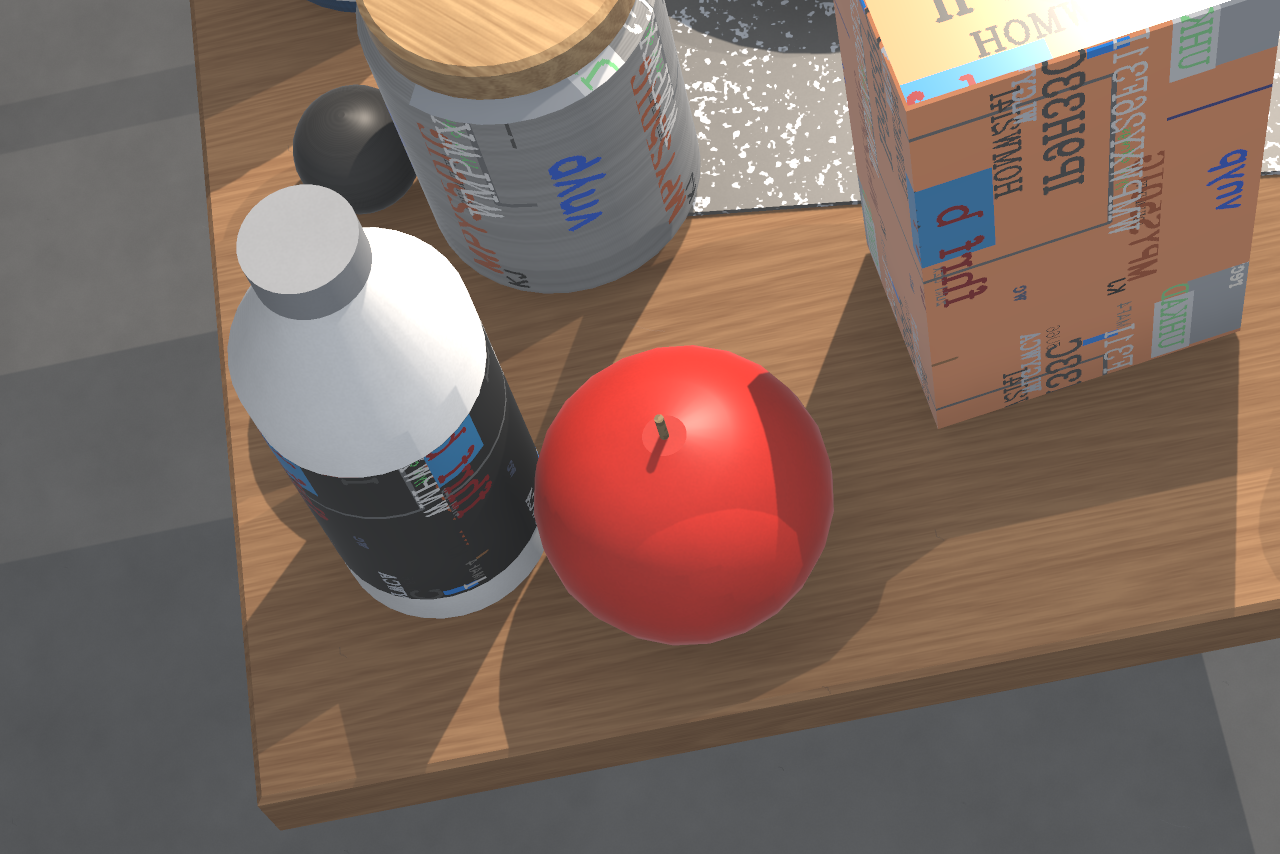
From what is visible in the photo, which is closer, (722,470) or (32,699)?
(722,470)

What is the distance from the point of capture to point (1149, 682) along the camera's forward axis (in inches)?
56.62

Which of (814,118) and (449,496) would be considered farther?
(814,118)

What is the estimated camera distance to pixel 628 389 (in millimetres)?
683

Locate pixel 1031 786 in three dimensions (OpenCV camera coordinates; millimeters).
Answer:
(217, 199, 1422)

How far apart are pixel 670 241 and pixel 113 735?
2.739ft

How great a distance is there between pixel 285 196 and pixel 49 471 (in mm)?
1031

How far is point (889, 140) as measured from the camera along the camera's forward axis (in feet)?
2.09

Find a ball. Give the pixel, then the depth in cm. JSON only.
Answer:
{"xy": [353, 149], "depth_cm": 77.3}

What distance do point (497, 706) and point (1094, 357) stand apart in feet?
0.65

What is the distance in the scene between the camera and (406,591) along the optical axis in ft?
2.38

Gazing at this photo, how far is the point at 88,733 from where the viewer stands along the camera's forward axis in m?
1.52

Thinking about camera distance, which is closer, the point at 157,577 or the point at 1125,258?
the point at 1125,258

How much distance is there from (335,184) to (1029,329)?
0.22 m

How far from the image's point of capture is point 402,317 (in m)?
0.63

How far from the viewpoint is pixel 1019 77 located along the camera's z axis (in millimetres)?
591

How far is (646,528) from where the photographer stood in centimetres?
66.8

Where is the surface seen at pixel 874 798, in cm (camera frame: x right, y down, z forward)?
(13.1, 20.8, 143.3)
